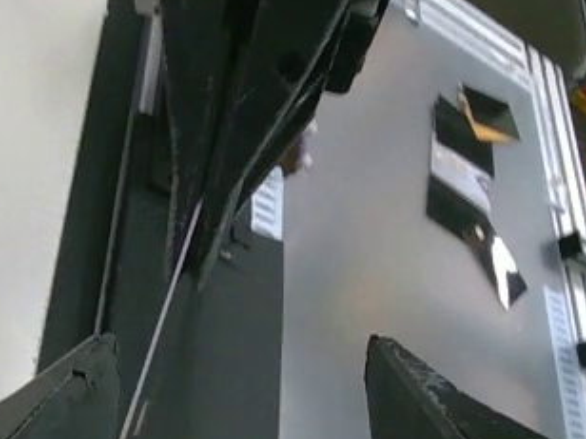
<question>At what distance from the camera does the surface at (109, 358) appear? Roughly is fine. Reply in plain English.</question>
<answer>I'd estimate 0.14 metres.</answer>
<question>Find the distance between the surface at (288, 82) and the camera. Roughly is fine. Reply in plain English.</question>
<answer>The depth is 0.20 metres.</answer>
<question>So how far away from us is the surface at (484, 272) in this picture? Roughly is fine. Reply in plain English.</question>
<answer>I'd say 0.72 metres.</answer>
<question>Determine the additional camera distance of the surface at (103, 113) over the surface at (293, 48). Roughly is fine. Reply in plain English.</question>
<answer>Around 0.32 metres deeper.</answer>
